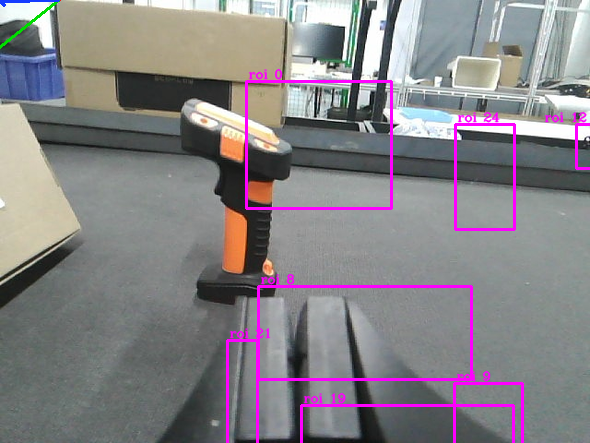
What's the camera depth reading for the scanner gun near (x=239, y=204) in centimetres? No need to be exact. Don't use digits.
forty-two centimetres
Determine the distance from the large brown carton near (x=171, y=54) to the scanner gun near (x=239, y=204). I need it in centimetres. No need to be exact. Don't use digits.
sixty-five centimetres
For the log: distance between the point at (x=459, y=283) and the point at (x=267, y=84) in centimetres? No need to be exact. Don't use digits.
sixty-two centimetres
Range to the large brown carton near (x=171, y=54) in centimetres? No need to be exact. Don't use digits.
ninety-five centimetres
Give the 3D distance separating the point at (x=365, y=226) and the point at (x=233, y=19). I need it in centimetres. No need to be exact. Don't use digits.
fifty-three centimetres
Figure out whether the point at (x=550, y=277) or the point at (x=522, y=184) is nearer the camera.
the point at (x=550, y=277)
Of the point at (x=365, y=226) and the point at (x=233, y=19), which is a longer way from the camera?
the point at (x=233, y=19)
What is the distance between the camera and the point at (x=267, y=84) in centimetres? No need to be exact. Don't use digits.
ninety-seven centimetres
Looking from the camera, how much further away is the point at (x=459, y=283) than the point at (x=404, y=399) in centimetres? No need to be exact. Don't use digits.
forty-four centimetres
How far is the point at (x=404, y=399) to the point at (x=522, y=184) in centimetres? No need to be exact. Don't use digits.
one hundred one centimetres
